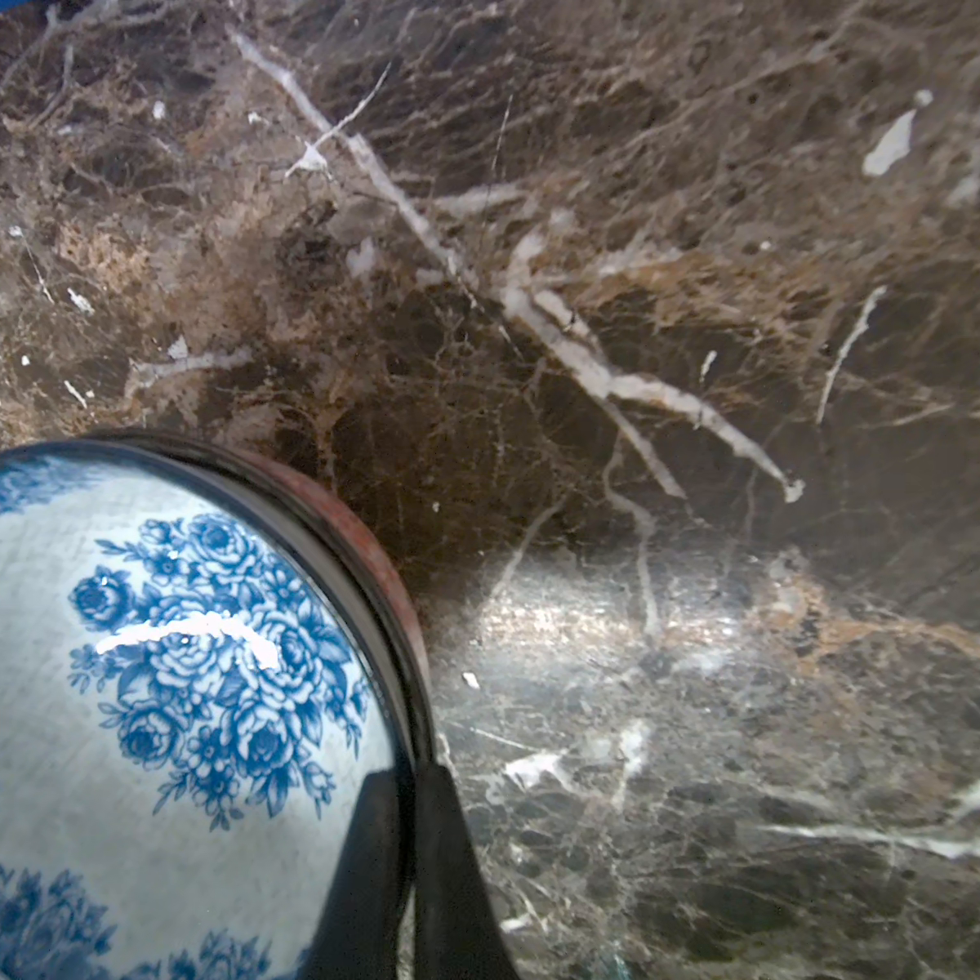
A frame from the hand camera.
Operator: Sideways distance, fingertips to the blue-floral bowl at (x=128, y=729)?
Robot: Roughly 3 inches to the left for the blue-floral bowl.
